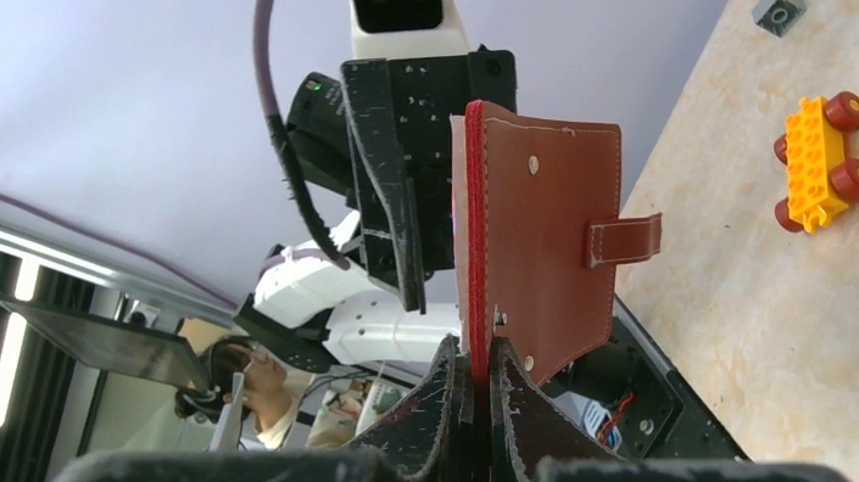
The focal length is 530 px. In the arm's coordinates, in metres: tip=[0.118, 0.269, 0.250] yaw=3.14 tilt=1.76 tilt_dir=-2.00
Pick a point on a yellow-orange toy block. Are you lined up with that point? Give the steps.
Yellow-orange toy block: pixel (816, 205)
Spot straight below the gripper: right of the image
Gap right in the image ≈ 0.081 m (measured parallel to the ground, though from here the point appears left of the landing spot)
Gap up in the image ≈ 0.210 m
Image right, in the arm's axes = (cos(yaw), sin(yaw)) = (cos(3.14), sin(3.14)) = (-1.000, 0.002)
Image up, in the arm's axes = (-sin(yaw), cos(yaw)) = (-0.002, -1.000)
Move = gap right × image right + gap up × image up = 0.081 × (-1.000, 0.002) + 0.210 × (-0.002, -1.000) = (-0.081, -0.210) m
New position = tip + move = (0.118, 0.269) + (-0.081, -0.210) = (0.037, 0.059) m
Distance to move = √((-0.081)² + (-0.210)²) = 0.225 m
Lined up (within 0.02 m)? 0.225 ≥ 0.02, so no
